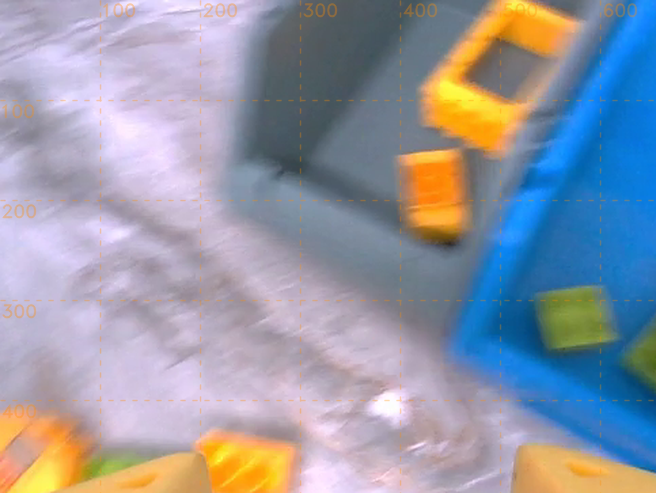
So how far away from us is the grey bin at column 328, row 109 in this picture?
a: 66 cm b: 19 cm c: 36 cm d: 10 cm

c

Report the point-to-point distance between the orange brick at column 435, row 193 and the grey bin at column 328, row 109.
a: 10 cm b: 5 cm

a

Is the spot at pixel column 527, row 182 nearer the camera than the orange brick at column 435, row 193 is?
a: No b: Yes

b

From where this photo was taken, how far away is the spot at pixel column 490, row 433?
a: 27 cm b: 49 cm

a

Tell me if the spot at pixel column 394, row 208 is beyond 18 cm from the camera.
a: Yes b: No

a

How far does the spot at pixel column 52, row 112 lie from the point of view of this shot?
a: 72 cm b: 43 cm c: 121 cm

b

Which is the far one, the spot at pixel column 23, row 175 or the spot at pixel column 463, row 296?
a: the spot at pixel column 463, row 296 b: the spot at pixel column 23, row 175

b

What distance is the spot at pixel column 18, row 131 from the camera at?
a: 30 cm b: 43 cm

b

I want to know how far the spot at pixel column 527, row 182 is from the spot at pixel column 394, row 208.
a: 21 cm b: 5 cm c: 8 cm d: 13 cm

d

